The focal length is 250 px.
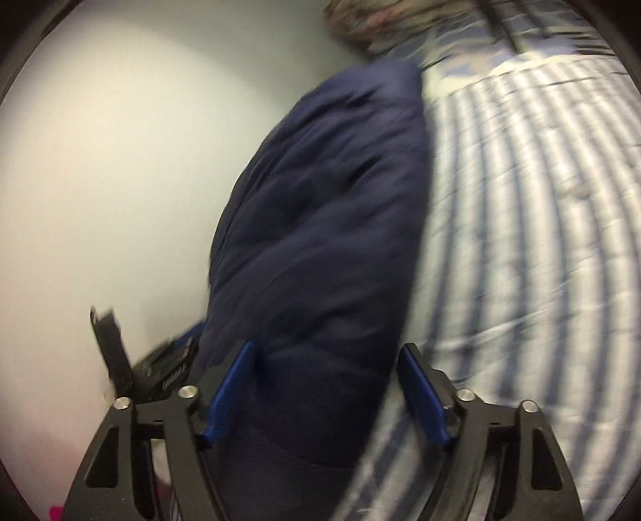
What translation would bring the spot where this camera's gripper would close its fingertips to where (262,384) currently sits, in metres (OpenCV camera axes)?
(-0.032, 0.020, -0.013)

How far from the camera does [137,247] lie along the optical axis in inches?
12.58

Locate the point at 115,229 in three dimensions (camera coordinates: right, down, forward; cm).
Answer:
(-33.5, -7.5, 29.2)

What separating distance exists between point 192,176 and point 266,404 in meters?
0.41

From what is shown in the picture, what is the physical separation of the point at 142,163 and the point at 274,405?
43.3 cm

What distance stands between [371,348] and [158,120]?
0.50 meters

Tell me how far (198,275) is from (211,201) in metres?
0.13

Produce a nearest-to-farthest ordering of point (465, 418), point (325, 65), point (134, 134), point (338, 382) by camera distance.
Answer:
point (465, 418) < point (338, 382) < point (134, 134) < point (325, 65)

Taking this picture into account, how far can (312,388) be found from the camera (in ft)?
0.35

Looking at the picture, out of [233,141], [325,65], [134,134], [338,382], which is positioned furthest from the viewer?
[325,65]

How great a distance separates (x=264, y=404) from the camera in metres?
0.11

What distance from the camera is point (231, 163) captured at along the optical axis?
0.41 m

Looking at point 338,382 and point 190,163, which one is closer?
point 338,382

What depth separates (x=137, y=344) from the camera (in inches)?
12.51

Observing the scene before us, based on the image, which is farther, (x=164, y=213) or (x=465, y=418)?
(x=164, y=213)

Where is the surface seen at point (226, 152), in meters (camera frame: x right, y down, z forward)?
(-0.181, -0.233, 0.405)

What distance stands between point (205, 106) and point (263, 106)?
0.13 meters

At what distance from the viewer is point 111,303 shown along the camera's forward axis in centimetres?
29.1

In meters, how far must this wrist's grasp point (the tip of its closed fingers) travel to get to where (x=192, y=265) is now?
0.34

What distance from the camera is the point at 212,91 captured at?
367 mm

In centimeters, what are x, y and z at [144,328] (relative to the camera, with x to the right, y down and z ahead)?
(-29.4, 8.8, 32.8)

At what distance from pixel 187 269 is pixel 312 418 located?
36.1cm

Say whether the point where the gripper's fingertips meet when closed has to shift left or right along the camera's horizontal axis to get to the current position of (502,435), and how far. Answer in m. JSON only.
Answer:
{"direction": "right", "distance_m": 0.060}

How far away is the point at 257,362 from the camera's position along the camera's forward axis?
4.82 inches

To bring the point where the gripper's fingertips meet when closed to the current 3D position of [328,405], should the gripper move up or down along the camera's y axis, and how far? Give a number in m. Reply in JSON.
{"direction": "down", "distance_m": 0.023}

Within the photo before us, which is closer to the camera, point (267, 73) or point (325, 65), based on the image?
point (267, 73)

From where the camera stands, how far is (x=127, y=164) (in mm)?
292
